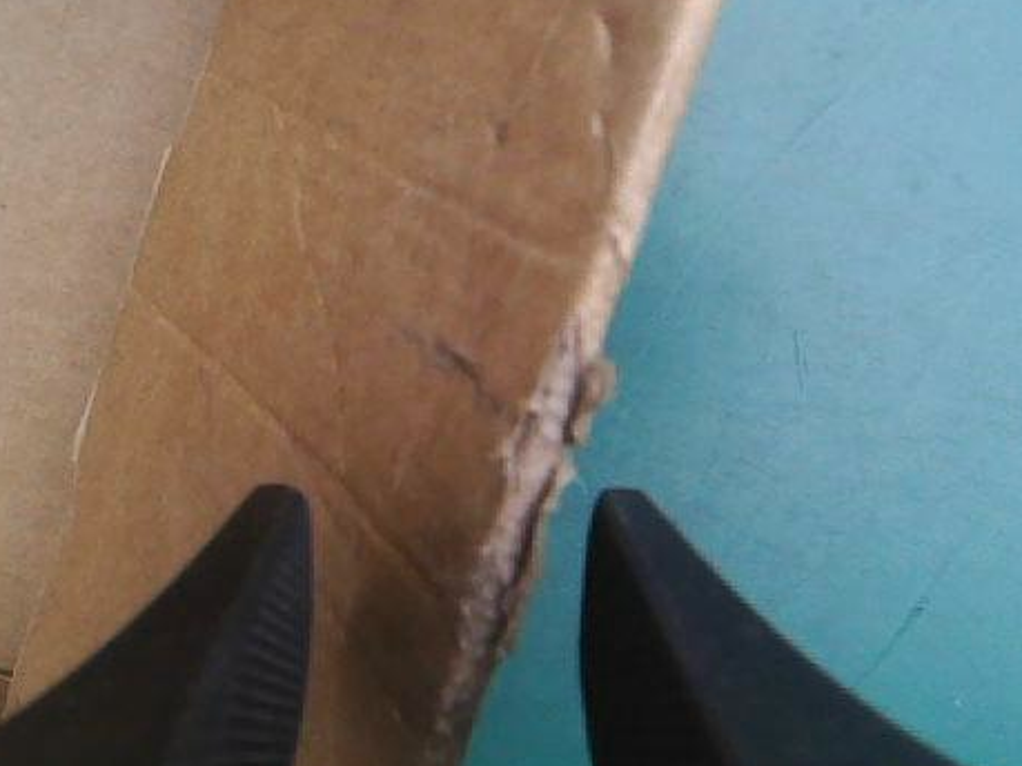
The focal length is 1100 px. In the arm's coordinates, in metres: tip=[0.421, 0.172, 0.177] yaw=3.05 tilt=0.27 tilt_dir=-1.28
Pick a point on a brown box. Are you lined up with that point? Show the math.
Brown box: at (395, 208)
Going straight down, the gripper lands at: (446, 566)
Offset right in the picture: about -0.008 m
Offset up in the picture: about 0.038 m
Picture right, in the arm's axes = (cos(yaw), sin(yaw)) = (cos(3.05), sin(3.05)) = (-0.996, 0.091)
Picture up, in the arm's axes = (-sin(yaw), cos(yaw)) = (-0.091, -0.996)
Move = offset right * picture right + offset up * picture up = -0.008 * (-0.996, 0.091) + 0.038 * (-0.091, -0.996) = (0.005, -0.039) m
Goal = tip + move = (0.421, 0.172) + (0.005, -0.039) = (0.426, 0.133) m
Length of the move = sqrt(0.005^2 + (-0.039)^2) = 0.039 m
Lined up (within 0.02 m)? 0.039 >= 0.02, so no
